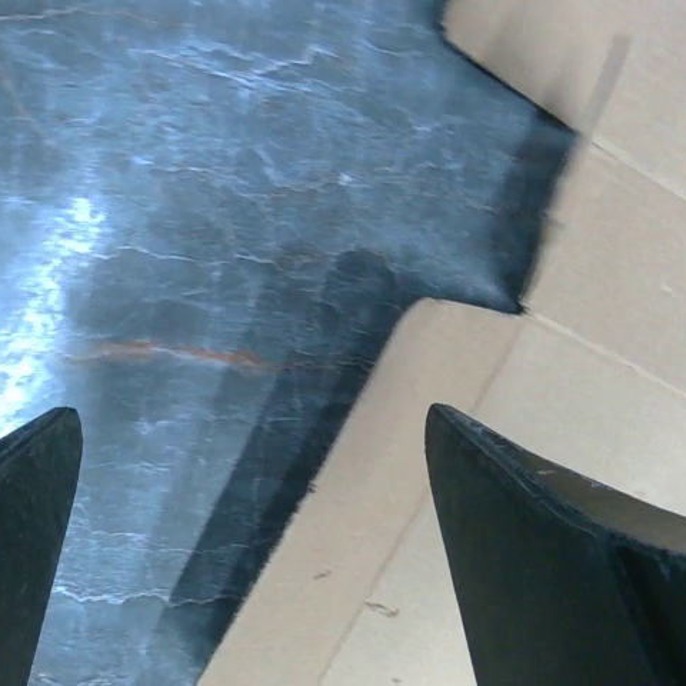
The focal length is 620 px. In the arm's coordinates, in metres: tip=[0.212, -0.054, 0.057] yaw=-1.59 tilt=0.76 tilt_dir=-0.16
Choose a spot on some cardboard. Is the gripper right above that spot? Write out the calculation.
Cardboard: at (670, 378)
Going straight down, the gripper lands at: (230, 382)
Error right in the picture ≈ 0.157 m
Error up in the picture ≈ -0.004 m
Picture right, in the arm's axes = (cos(yaw), sin(yaw)) = (cos(-1.59), sin(-1.59)) = (-0.019, -1.000)
Picture up, in the arm's axes = (-sin(yaw), cos(yaw)) = (1.000, -0.019)
Move = error right × picture right + error up × picture up = 0.157 × (-0.019, -1.000) + (-0.004) × (1.000, -0.019) = (-0.007, -0.157) m
Target = tip + move = (0.212, -0.054) + (-0.007, -0.157) = (0.205, -0.211) m
Distance to move = √((-0.007)² + (-0.157)²) = 0.157 m
Lined up (within 0.02 m)? 0.157 ≥ 0.02, so no
